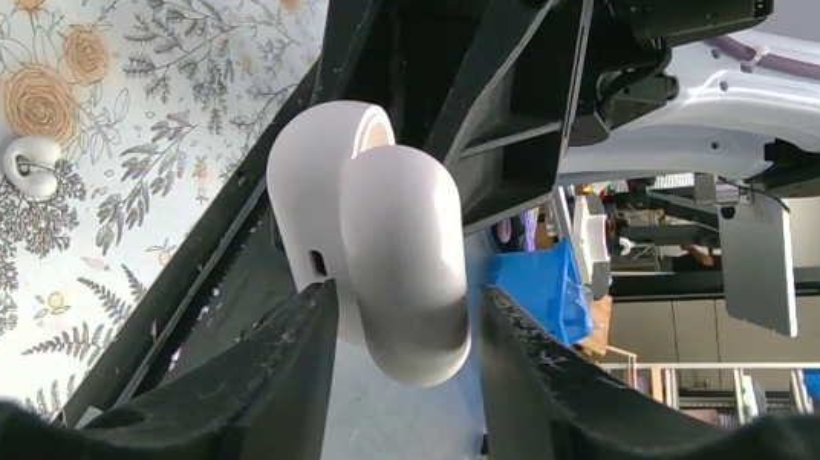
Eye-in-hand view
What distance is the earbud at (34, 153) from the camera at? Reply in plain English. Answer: It's about 12 inches away.
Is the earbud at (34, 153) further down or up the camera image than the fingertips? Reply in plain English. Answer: In the camera image, the earbud at (34, 153) appears further up.
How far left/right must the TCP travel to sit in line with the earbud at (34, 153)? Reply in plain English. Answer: Just about 7 inches left.
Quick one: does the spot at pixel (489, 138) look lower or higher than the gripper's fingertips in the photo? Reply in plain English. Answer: The spot at pixel (489, 138) is higher in the photo.
